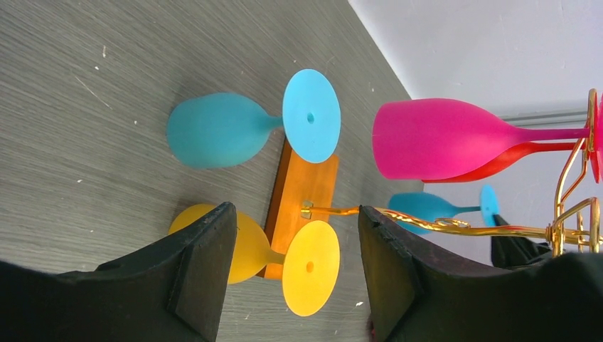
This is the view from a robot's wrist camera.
I'd like the distance from the camera to point (439,79). (Unit: centimetres) Round it.

79 centimeters

If I'm looking through this camera, how far away is point (318,229)? (Unit: centimetres) Round it.

25 centimeters

How far from the camera would you say point (316,180) is? (Unit: centimetres) Round it.

49 centimeters

Please tell me the depth of point (197,120) as seen from the camera. (Unit: centimetres) Round it.

29 centimeters

depth of point (269,164)
(Unit: centimetres) Round it.

44 centimeters

